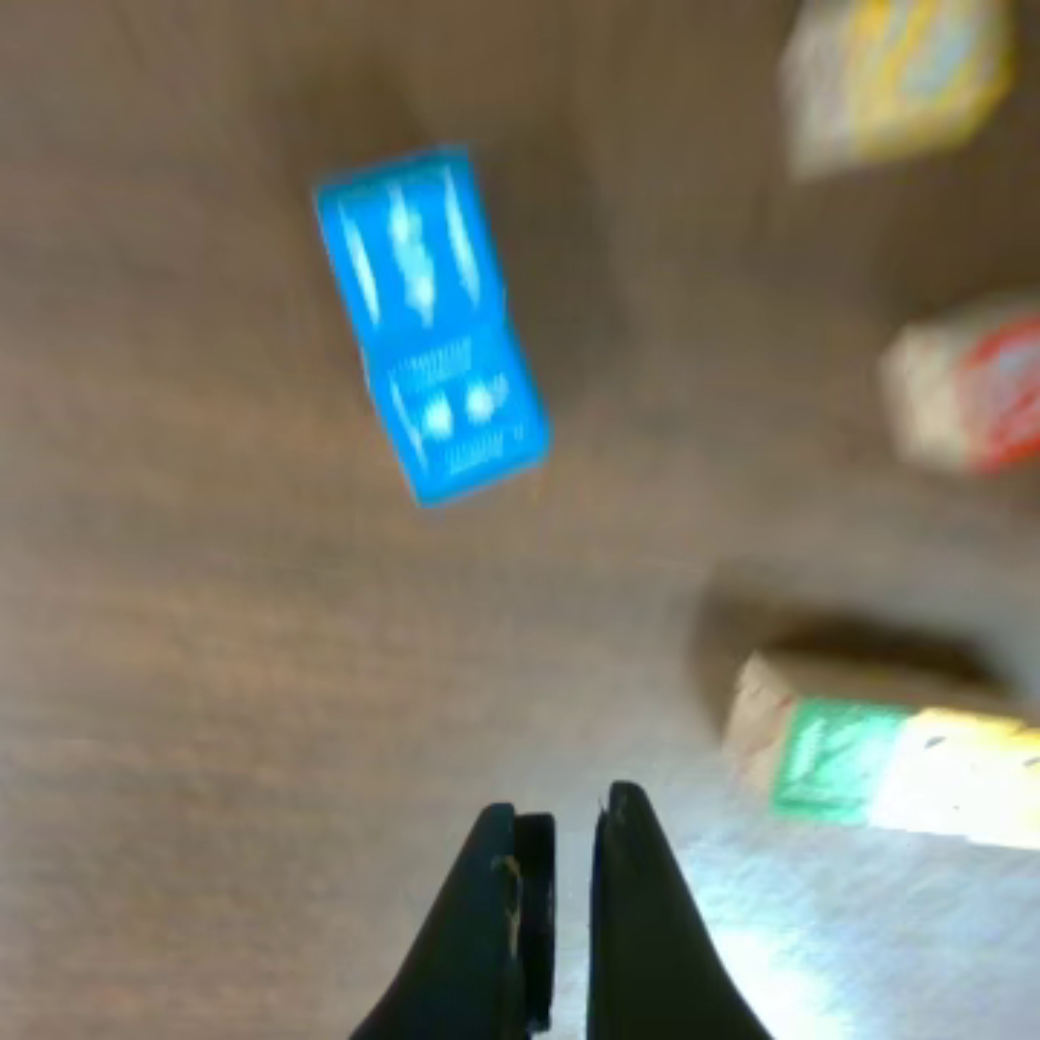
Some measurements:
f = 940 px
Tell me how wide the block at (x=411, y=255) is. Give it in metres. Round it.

0.03 m

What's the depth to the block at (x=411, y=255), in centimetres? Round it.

19 cm

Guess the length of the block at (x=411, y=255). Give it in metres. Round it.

0.07 m

